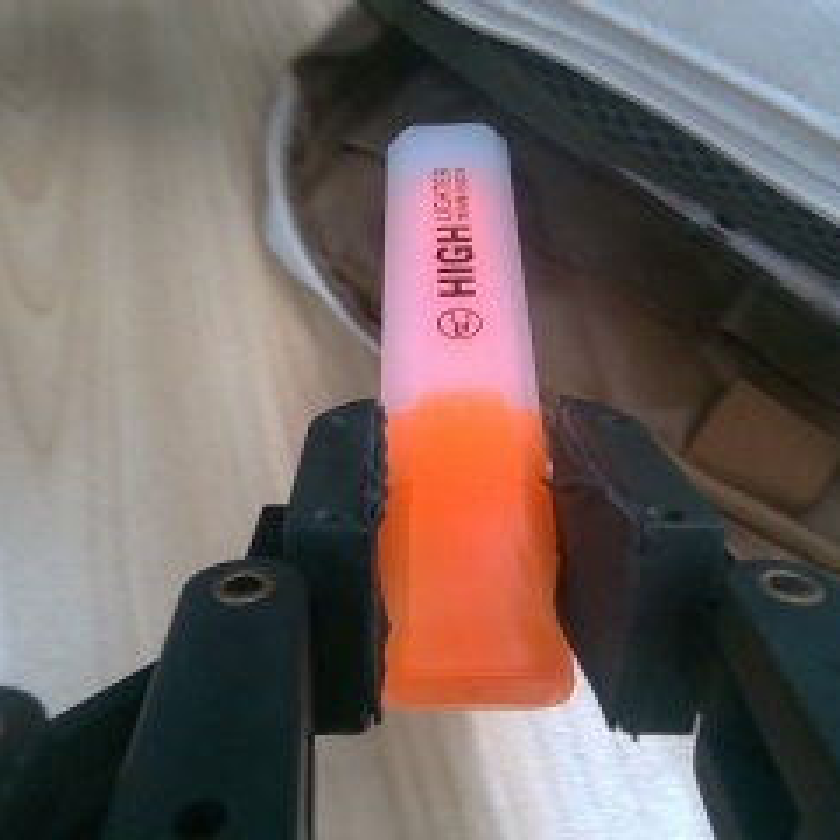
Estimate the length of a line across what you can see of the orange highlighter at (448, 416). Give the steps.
Real span: about 1.8 cm
Edge pixels: (389, 420), (536, 412)
Apparent span = sqrt((536 - 389)^2 + (420 - 412)^2) = 147 px
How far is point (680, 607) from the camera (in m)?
0.069
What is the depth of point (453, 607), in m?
0.081
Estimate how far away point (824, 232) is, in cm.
13.3
